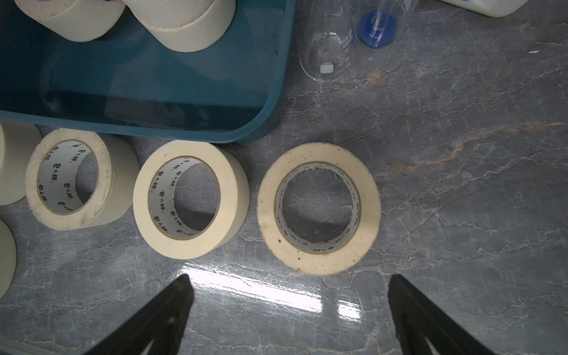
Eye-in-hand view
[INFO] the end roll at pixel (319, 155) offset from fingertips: 2.9 cm to the right, 1.6 cm up and 11.5 cm forward
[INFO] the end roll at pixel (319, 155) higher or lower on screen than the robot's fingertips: higher
